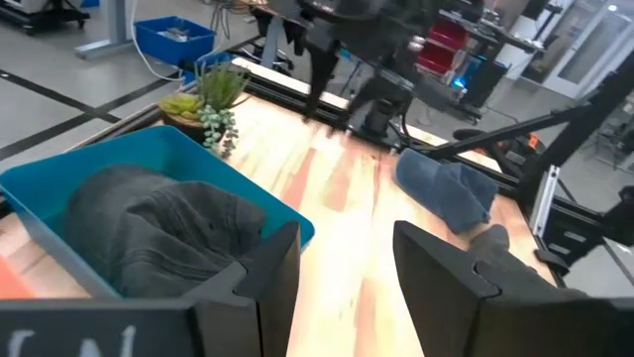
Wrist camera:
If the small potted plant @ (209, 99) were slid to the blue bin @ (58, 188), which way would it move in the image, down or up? down
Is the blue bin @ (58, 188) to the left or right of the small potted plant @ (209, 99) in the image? left
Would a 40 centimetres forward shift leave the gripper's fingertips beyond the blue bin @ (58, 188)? yes
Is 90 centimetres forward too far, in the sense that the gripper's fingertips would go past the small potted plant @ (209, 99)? yes
